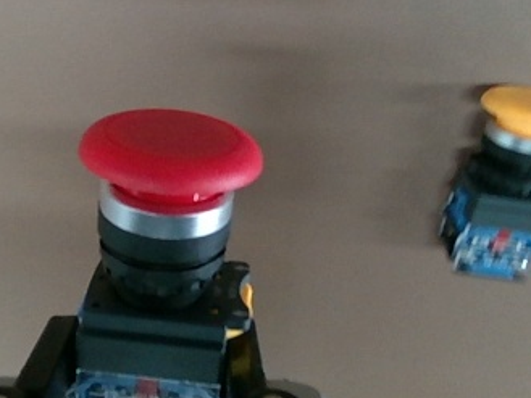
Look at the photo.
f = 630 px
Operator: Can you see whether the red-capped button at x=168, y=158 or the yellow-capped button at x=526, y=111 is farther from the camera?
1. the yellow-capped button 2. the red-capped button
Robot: 1
